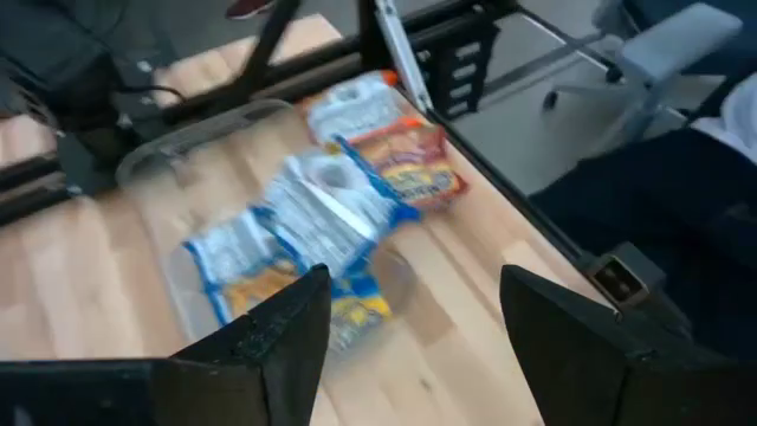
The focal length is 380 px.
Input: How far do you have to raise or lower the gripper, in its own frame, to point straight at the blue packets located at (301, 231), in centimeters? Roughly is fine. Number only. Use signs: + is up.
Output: -7
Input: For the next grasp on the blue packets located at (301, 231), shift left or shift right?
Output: left
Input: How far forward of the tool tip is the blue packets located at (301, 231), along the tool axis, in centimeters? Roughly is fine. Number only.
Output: 21
